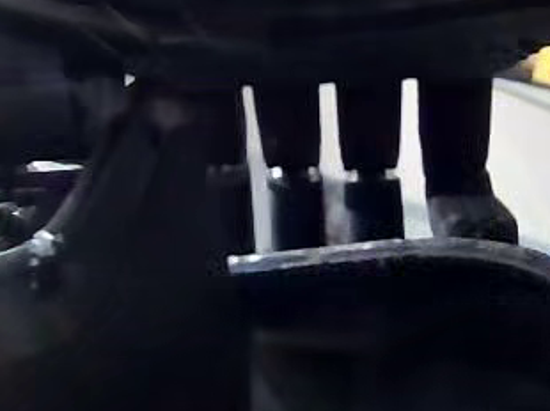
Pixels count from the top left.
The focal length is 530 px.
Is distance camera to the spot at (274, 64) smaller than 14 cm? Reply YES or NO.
YES
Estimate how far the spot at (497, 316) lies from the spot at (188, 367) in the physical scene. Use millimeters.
My estimate is 39 mm.
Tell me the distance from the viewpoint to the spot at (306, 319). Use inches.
The depth is 3.0 in.
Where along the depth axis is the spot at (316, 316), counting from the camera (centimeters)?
It's 7.5 cm away.
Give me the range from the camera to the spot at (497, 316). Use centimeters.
That's 6.9 cm.
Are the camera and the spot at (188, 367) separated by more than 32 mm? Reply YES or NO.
YES
